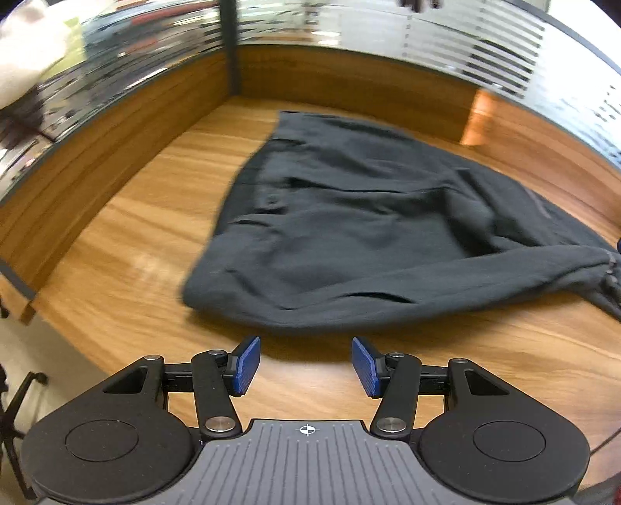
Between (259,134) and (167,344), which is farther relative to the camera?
(259,134)

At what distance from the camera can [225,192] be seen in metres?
0.339

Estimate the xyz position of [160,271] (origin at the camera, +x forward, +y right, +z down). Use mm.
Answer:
(274, -160, 10)

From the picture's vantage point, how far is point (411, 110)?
0.481 m

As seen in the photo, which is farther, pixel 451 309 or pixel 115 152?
pixel 115 152

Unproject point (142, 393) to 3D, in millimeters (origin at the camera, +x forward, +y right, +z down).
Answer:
(64, -47, 37)

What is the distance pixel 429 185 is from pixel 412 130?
0.774 ft

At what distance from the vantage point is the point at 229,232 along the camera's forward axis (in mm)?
278

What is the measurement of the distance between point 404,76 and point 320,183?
315 millimetres

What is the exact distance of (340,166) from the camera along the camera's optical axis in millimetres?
359

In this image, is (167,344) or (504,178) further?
(504,178)

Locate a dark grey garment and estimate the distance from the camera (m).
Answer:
[350,218], 0.304 m

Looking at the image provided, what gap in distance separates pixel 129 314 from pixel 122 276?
5.3 cm

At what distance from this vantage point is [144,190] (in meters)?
0.349

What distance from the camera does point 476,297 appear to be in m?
0.221

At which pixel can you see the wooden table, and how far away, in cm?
[129, 249], 29.1 cm

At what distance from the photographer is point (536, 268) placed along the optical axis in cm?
24.4

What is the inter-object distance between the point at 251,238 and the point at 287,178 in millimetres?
100

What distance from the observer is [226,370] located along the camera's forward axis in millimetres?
89
